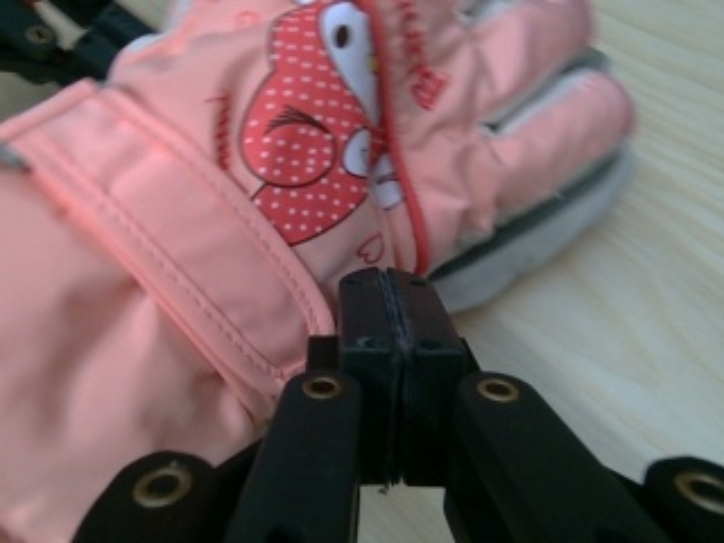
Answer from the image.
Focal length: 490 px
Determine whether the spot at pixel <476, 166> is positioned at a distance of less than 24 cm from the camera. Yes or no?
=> yes
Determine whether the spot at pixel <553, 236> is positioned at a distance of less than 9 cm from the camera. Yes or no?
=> no
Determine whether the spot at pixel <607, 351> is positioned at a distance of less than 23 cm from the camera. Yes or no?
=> yes
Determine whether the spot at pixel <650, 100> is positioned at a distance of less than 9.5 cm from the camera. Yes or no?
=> no
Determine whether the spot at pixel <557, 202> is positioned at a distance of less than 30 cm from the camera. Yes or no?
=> yes
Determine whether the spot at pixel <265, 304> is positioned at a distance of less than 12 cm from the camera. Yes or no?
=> yes
